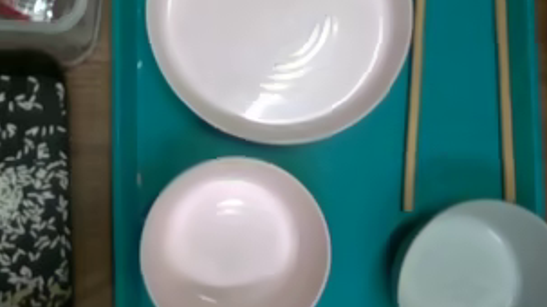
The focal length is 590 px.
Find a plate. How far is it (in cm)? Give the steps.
Location: (278, 4)
Edge pixels: (147, 12), (412, 12)
Size in pixels = 412 - 147 = 265 px
Real size ≈ 18.7 cm
Depth = focal length × real size / size in pixels = 590 × 18.7 / 265 = 41.6 cm
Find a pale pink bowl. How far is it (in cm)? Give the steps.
Location: (235, 239)
Edge pixels: (141, 253), (329, 253)
Size in pixels = 329 - 141 = 188 px
Real size ≈ 12.1 cm
Depth = focal length × real size / size in pixels = 590 × 12.1 / 188 = 38.0 cm
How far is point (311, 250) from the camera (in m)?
0.386
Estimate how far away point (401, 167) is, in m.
0.428
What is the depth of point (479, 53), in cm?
43.5
